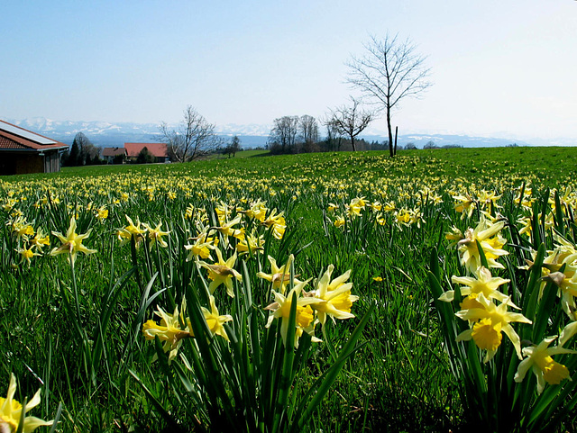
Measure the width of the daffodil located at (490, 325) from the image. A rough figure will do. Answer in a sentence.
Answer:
Side to side, the width of the daffodil located at (490, 325) is about 7 centimeters.
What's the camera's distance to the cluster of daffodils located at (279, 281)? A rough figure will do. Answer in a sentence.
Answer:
Along the camera's viewing axis, the cluster of daffodils located at (279, 281) is 49 centimeters out.
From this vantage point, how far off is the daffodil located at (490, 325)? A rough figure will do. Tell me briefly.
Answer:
The depth at the daffodil located at (490, 325) is 48 centimeters.
